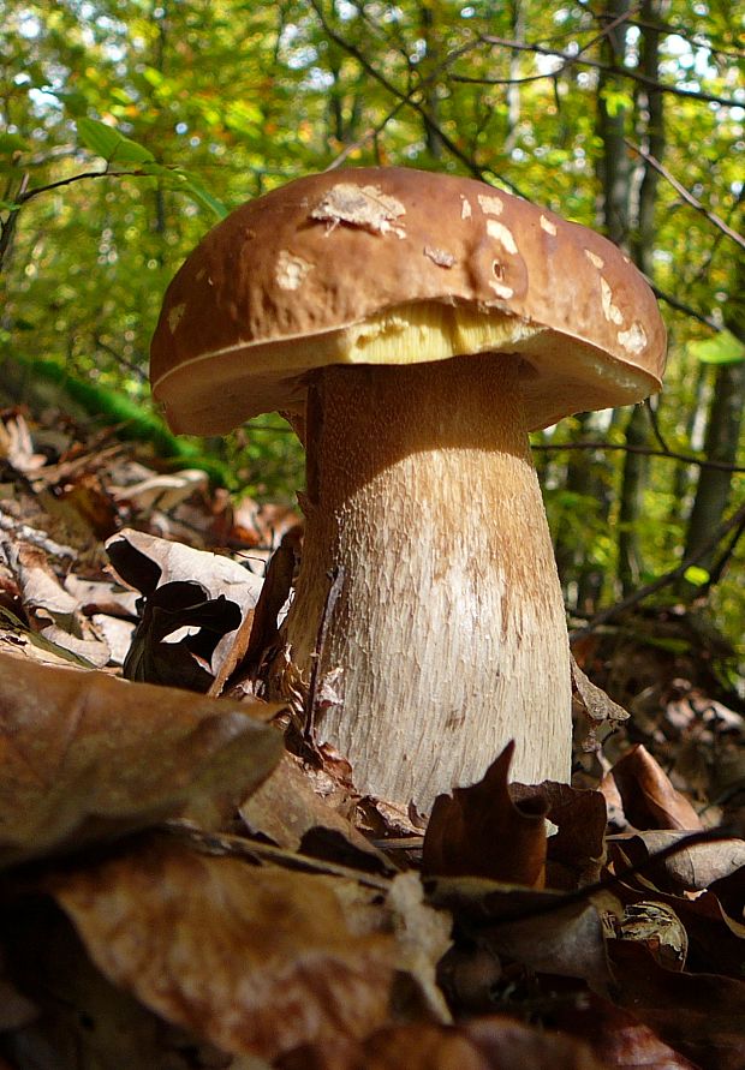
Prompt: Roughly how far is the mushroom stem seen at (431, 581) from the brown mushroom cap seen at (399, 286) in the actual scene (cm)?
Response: approx. 7.3 cm

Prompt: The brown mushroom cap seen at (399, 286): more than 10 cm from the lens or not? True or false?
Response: true

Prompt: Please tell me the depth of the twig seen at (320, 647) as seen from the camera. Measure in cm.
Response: approx. 25.9 cm

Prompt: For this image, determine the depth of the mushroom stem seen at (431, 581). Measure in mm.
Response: approx. 274 mm

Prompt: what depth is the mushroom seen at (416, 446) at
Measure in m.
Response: approx. 0.279 m

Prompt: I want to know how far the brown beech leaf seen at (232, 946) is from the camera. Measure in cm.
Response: approx. 16.9 cm

